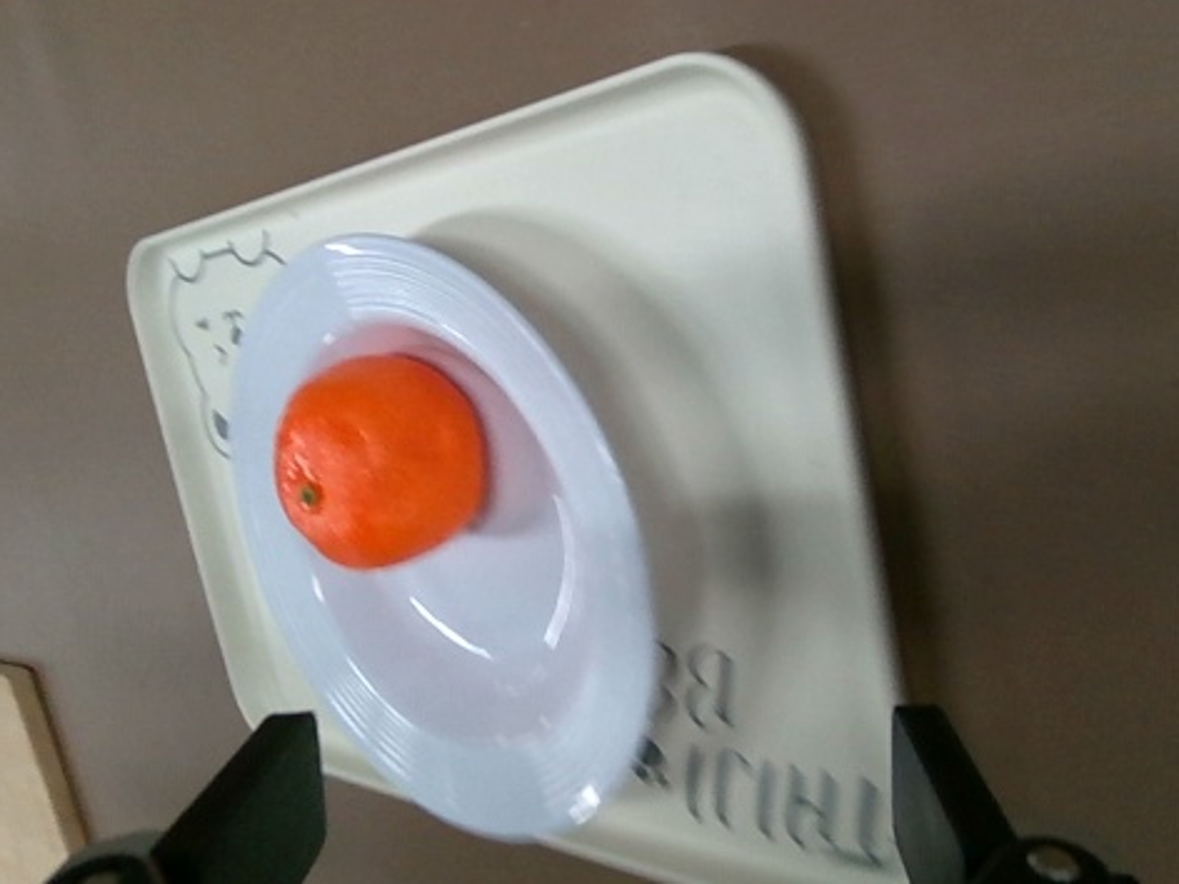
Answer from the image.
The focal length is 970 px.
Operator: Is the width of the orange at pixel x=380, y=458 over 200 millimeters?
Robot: No.
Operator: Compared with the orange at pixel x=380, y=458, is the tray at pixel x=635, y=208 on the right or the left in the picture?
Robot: Right.
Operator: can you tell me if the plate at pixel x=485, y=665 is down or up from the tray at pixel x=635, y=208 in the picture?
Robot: Down.
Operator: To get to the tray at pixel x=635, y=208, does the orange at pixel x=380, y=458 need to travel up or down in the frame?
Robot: Up.
